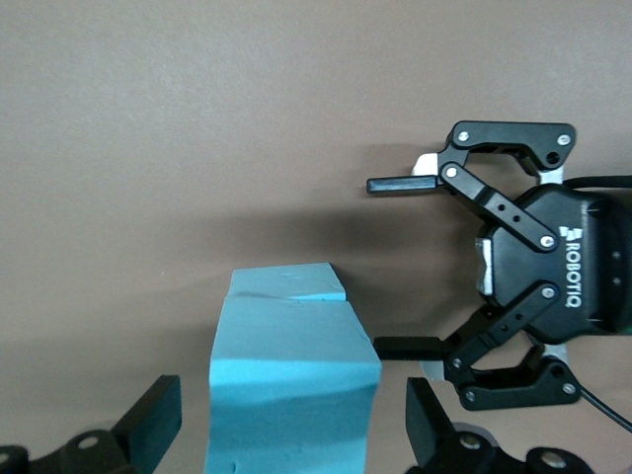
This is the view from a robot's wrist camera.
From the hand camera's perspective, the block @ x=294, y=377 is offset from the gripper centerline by two centimetres up.
